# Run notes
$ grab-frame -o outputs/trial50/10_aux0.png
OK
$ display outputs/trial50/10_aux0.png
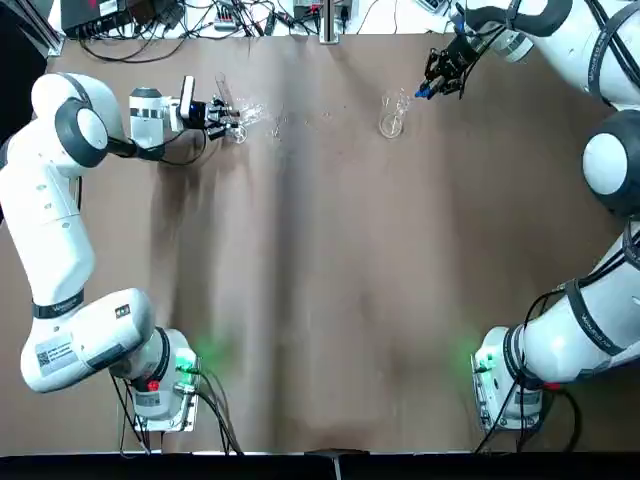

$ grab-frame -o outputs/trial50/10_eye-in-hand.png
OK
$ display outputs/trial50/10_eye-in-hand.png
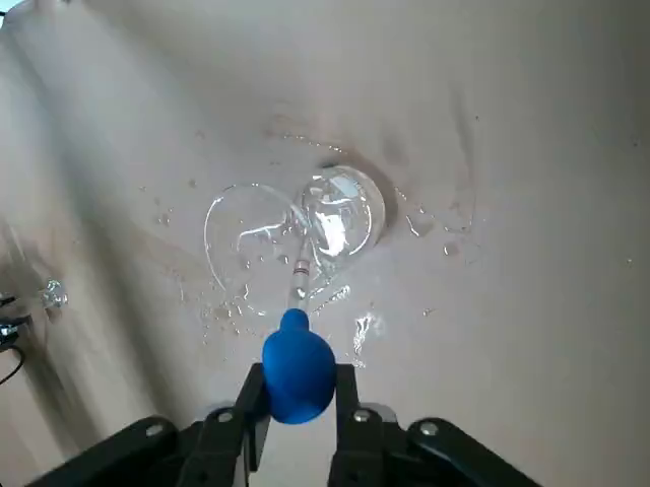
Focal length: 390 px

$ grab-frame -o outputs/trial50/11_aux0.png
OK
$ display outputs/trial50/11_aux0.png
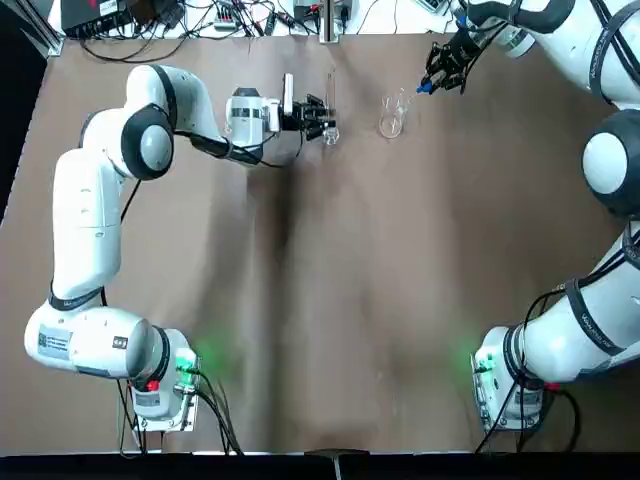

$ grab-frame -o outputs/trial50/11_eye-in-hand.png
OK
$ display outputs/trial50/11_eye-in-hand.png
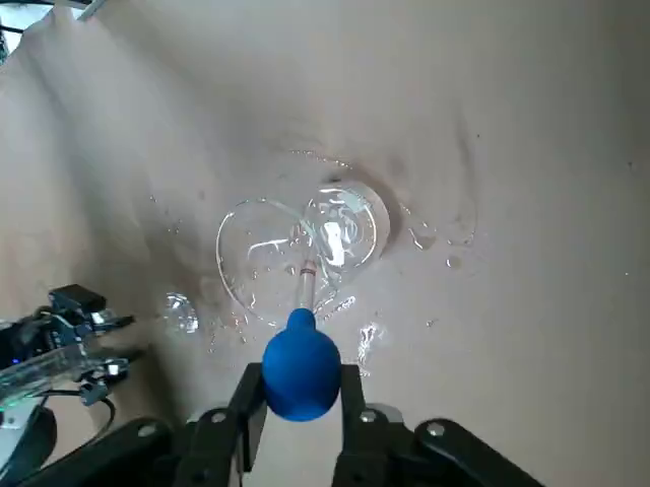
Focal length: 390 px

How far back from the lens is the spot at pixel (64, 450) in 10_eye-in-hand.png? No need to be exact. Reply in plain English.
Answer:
Its depth is about 861 mm.
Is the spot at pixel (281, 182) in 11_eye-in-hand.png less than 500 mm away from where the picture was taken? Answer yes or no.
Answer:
yes
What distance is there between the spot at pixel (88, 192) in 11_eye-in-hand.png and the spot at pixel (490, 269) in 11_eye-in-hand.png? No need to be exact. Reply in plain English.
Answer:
They're about 541 mm apart.
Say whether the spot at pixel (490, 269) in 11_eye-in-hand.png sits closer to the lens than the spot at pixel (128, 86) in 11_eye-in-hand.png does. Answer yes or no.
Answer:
yes
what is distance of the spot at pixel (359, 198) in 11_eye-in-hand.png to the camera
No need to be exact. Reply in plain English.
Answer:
Close to 343 mm.
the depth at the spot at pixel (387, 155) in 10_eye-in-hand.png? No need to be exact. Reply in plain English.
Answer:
About 317 mm.
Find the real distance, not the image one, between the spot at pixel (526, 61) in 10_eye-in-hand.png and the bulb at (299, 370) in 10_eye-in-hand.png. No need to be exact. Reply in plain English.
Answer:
Roughly 245 mm.
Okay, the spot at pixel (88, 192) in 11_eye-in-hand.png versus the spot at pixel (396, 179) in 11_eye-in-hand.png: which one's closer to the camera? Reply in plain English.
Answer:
Pretty sure it's the spot at pixel (396, 179) in 11_eye-in-hand.png.
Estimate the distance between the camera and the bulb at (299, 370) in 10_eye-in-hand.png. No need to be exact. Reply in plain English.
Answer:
Roughly 135 mm from the viewpoint.
